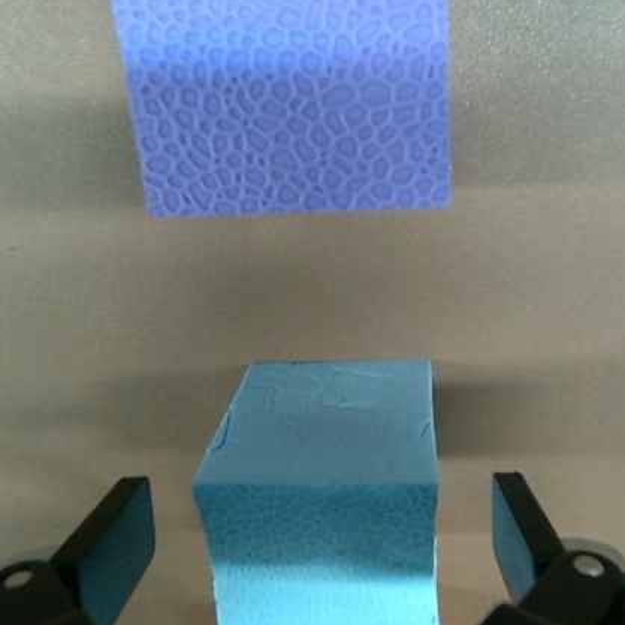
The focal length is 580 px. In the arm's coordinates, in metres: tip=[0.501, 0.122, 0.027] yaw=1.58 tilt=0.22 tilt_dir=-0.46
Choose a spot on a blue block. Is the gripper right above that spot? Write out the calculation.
Blue block: pixel (323, 504)
Spot straight below the gripper: (324, 494)
Gap right in the picture ≈ 0.004 m
Gap up in the picture ≈ 0.019 m
Picture right, in the arm's axes = (cos(yaw), sin(yaw)) = (cos(1.58), sin(1.58)) = (-0.009, 1.000)
Picture up, in the arm's axes = (-sin(yaw), cos(yaw)) = (-1.000, -0.009)
Move = gap right * picture right + gap up * picture up = 0.004 * (-0.009, 1.000) + 0.019 * (-1.000, -0.009) = (-0.019, 0.004) m
Goal = tip + move = (0.501, 0.122) + (-0.019, 0.004) = (0.482, 0.126) m
Length of the move = sqrt((-0.019)^2 + 0.004^2) = 0.019 m
Lined up (within 0.02 m)? 0.019 < 0.02, so yes
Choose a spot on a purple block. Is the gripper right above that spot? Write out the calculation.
Purple block: pixel (286, 63)
Spot straight below the gripper: (324, 494)
Gap right in the picture ≈ 0.002 m
Gap up in the picture ≈ 0.112 m
Picture right, in the arm's axes = (cos(yaw), sin(yaw)) = (cos(1.58), sin(1.58)) = (-0.009, 1.000)
Picture up, in the arm's axes = (-sin(yaw), cos(yaw)) = (-1.000, -0.009)
Move = gap right * picture right + gap up * picture up = 0.002 * (-0.009, 1.000) + 0.112 * (-1.000, -0.009) = (-0.112, 0.001) m
Goal = tip + move = (0.501, 0.122) + (-0.112, 0.001) = (0.389, 0.123) m
Length of the move = sqrt((-0.112)^2 + 0.001^2) = 0.112 m
Lined up (within 0.02 m)? 0.112 >= 0.02, so no
